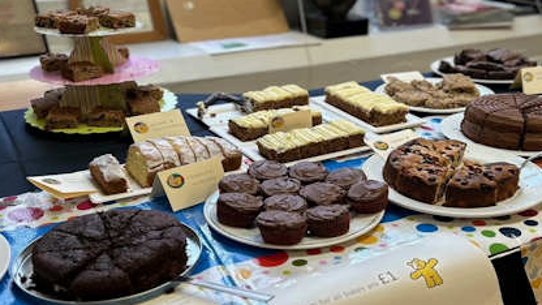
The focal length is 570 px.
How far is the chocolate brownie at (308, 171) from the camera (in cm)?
112.6
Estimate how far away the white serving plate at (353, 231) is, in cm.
96.6
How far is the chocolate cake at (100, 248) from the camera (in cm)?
83.5
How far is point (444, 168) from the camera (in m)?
1.09
